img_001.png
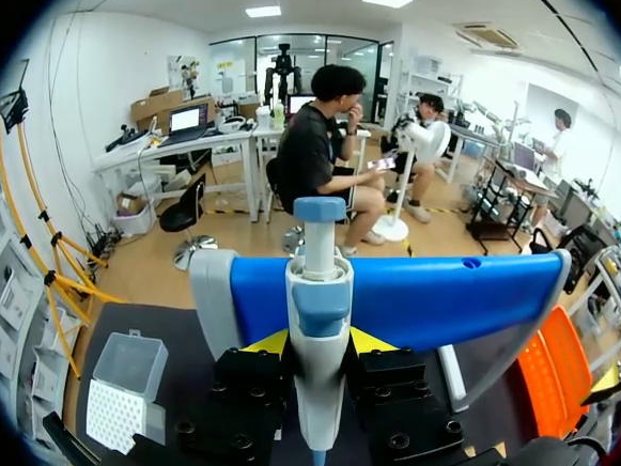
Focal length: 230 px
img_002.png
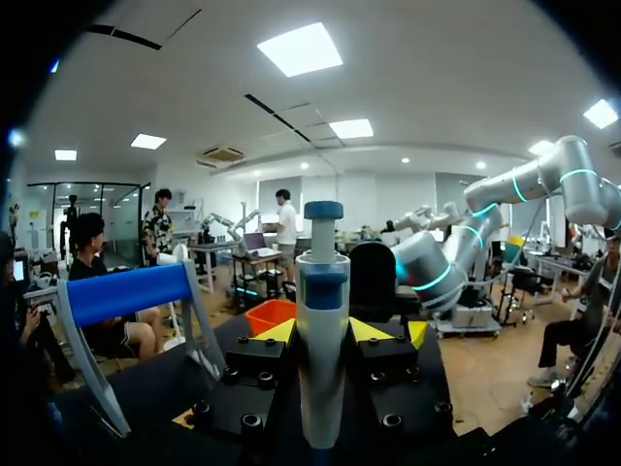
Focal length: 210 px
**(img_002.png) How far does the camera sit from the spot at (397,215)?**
Maybe 482 centimetres.

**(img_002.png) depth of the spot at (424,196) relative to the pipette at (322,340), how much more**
About 451 centimetres further away.

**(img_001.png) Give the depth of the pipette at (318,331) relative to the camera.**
It's about 8 centimetres away.

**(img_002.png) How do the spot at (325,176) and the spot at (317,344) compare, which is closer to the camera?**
The spot at (317,344) is the nearer one.

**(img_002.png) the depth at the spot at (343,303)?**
Estimated at 9 centimetres.

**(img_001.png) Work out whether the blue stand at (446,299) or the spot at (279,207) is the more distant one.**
The spot at (279,207), it's more distant.

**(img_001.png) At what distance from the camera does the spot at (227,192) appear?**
The depth is 228 centimetres.

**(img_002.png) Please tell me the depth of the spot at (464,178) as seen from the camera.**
I'd say 417 centimetres.

